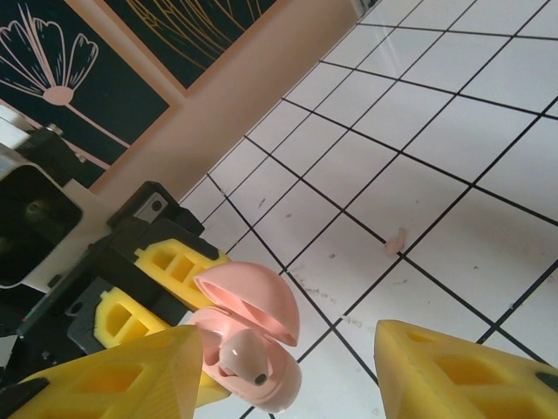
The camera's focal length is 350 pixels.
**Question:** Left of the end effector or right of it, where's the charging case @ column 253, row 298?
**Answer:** Left.

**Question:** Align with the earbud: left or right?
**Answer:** Left.

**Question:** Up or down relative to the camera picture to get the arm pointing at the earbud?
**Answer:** Down.

